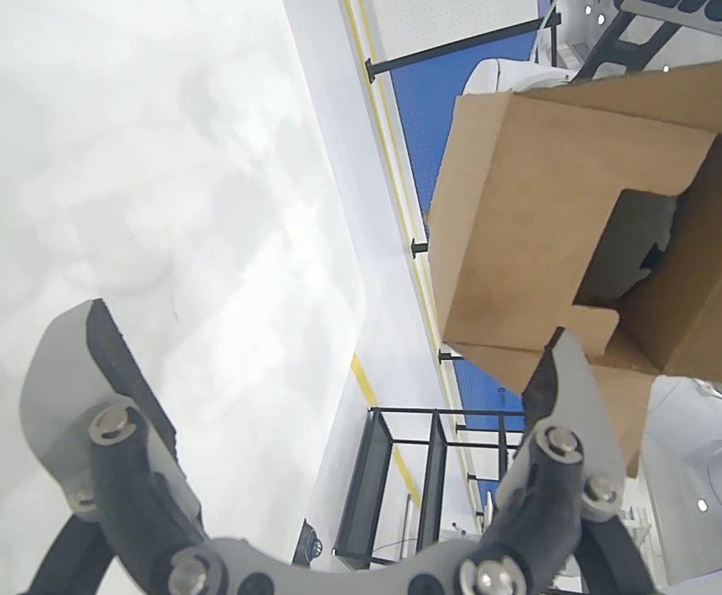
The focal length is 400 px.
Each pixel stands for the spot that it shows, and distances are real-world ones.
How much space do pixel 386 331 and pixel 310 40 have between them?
69.93 inches

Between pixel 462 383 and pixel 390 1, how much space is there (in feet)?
10.08

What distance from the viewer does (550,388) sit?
10.3cm

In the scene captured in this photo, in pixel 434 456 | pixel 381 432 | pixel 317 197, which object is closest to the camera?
pixel 317 197

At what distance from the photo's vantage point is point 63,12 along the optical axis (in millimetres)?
202

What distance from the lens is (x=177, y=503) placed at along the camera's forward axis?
0.07 meters

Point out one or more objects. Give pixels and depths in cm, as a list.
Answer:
- carton [530,216]: 12.1 cm

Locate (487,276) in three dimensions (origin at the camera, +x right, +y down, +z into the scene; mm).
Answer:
(41, -7, 132)

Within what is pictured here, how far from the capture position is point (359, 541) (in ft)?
6.40

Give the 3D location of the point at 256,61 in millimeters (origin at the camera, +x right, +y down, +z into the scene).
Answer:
(-100, -228, 385)

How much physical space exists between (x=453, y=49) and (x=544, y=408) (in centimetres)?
302.4

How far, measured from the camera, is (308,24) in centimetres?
197.0

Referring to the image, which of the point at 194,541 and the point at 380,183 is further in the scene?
the point at 380,183

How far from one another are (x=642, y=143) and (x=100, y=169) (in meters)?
0.25

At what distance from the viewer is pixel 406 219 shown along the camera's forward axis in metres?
3.53

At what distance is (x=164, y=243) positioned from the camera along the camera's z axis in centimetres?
26.5

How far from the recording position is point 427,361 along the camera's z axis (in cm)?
379.2

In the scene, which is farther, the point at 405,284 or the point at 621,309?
the point at 405,284
